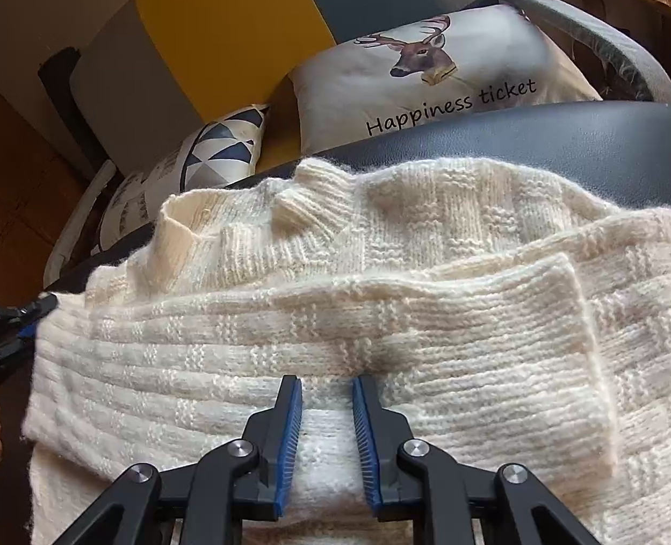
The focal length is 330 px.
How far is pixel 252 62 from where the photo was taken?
0.571m

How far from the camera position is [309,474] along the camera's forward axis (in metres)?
0.089

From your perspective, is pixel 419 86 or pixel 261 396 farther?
pixel 419 86

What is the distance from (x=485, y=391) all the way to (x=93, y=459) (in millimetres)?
183

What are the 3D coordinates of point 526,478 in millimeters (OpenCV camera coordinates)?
(44, 45, 56)

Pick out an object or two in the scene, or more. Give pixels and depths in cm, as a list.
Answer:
- deer pillow [441,77]: 38.7 cm
- triangle-pattern pillow [221,147]: 54.5 cm
- cream knitted sweater [387,297]: 11.4 cm

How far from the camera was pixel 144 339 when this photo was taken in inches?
6.38

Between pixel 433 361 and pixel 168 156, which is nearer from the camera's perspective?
pixel 433 361

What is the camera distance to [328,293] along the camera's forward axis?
0.125 metres

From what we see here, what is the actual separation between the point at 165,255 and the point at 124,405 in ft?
0.303

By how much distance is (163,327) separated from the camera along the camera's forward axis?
0.160 m

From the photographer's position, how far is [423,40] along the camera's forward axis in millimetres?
400

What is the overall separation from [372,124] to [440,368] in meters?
0.407

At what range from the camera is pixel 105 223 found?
622mm

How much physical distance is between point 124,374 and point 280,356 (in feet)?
0.333

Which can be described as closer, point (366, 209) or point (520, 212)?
point (520, 212)

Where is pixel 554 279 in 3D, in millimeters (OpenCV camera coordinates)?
(74, 1, 96)

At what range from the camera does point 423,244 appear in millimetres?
134
